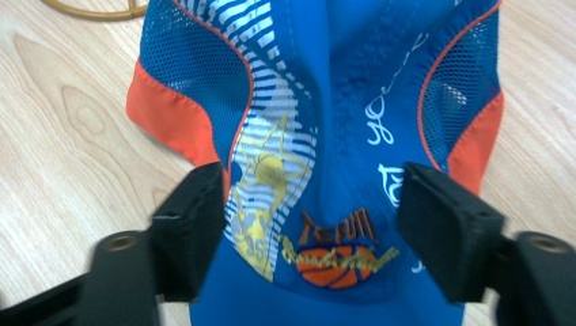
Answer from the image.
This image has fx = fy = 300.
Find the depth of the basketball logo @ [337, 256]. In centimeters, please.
11.6 centimeters
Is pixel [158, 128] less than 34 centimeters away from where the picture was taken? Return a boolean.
true
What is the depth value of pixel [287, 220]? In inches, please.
4.6 inches
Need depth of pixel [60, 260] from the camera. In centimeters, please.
16.9 centimeters
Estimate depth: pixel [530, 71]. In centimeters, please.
19.9 centimeters
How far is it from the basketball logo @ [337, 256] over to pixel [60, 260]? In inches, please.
6.3 inches
